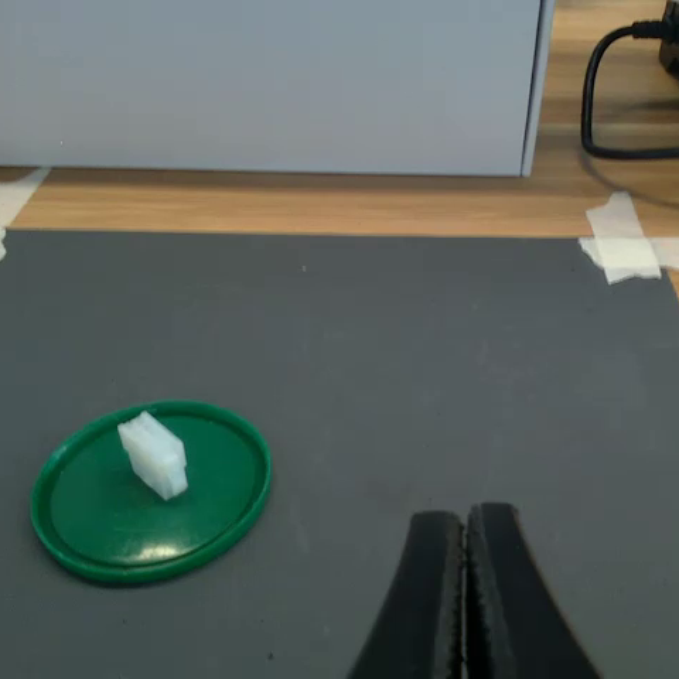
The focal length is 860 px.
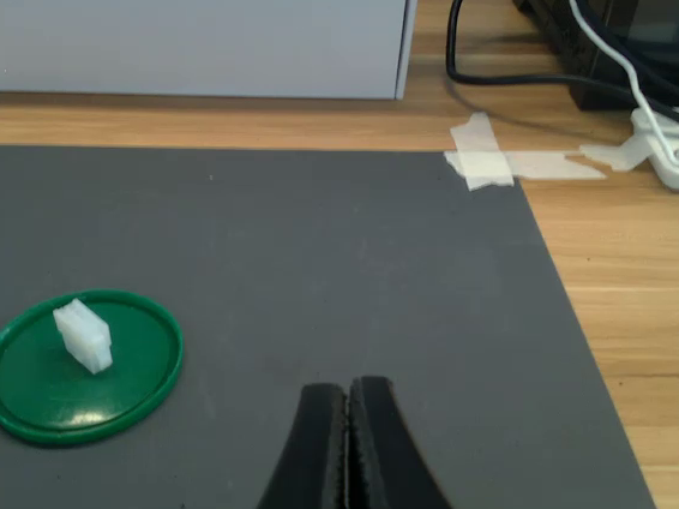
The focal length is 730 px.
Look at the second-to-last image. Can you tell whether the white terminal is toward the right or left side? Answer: Left.
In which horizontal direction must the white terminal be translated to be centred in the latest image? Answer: Right.
